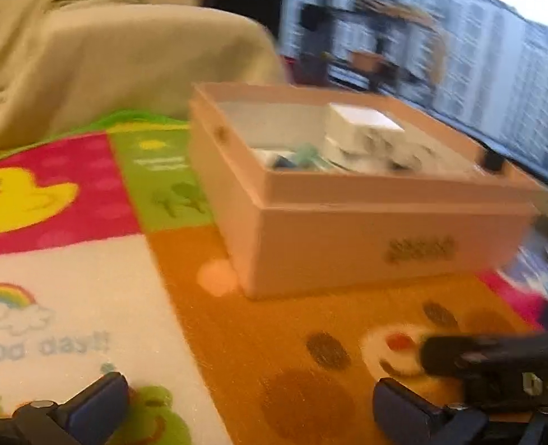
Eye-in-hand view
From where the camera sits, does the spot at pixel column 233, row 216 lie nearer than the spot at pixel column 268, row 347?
no
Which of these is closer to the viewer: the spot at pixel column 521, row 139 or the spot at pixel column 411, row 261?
spot at pixel column 411, row 261
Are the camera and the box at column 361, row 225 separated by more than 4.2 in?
yes
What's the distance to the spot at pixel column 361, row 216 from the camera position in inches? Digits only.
7.9
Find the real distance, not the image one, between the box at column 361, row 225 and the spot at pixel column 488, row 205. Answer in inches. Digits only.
3.6
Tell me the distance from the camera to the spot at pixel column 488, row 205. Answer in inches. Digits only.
9.0
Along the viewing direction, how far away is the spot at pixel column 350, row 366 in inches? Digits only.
6.9
